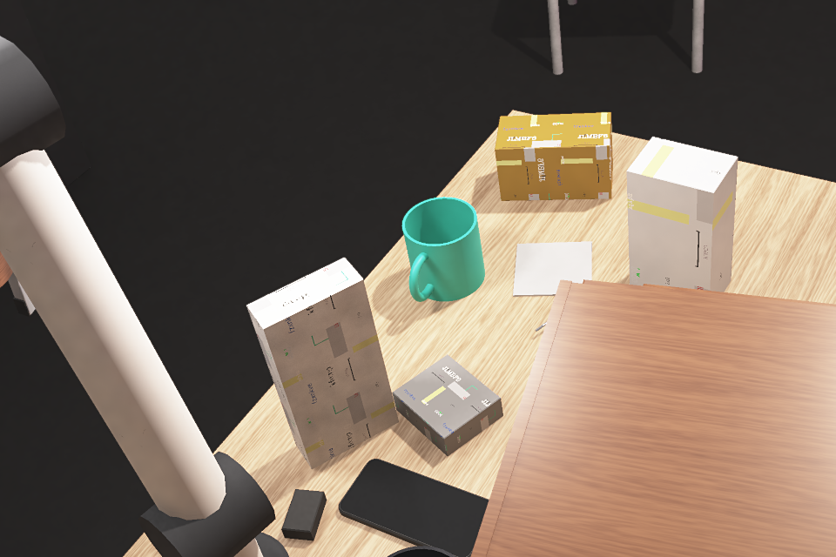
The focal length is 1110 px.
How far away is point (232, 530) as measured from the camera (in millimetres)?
904

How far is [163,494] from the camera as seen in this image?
877 millimetres

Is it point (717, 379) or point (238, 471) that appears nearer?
point (717, 379)

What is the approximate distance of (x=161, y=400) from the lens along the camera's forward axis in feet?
2.754

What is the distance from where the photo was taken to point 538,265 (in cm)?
127.7

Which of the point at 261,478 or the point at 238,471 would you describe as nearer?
the point at 238,471

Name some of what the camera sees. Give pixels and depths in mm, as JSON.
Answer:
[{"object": "box", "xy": [448, 405], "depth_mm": 1108}, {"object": "phone", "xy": [414, 507], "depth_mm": 1049}]

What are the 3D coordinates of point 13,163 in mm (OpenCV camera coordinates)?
(-261, -74, 718)

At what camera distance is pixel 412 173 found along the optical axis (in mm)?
2893

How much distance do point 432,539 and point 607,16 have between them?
2.566 m

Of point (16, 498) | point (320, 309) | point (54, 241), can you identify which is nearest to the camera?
point (54, 241)

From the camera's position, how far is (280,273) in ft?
8.795

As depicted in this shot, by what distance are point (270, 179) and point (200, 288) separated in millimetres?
423

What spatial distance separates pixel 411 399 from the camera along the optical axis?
1121 mm

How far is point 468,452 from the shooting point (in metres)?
1.098

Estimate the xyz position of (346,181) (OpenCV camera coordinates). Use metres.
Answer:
(-0.188, -0.254, 2.911)

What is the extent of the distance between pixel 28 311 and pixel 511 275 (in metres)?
0.525

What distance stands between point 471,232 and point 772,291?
329 millimetres
